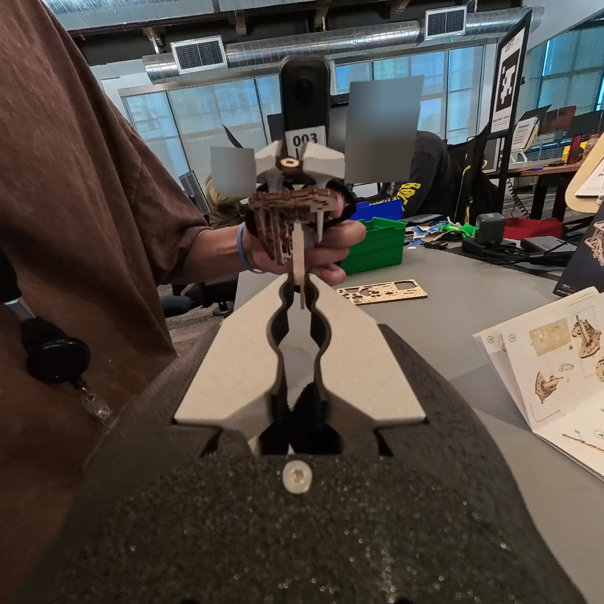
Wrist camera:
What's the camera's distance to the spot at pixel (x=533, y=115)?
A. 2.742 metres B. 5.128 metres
A. 2.742 metres
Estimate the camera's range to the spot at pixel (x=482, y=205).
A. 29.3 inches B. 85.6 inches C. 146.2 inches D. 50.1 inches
D. 50.1 inches
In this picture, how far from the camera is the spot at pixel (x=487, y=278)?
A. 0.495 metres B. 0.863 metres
A. 0.495 metres
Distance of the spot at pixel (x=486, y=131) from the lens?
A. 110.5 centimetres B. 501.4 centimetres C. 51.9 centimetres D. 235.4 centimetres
A. 110.5 centimetres
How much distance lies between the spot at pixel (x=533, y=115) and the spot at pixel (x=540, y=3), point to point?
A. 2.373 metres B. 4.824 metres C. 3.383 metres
C. 3.383 metres
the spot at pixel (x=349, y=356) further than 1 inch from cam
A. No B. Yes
B. Yes
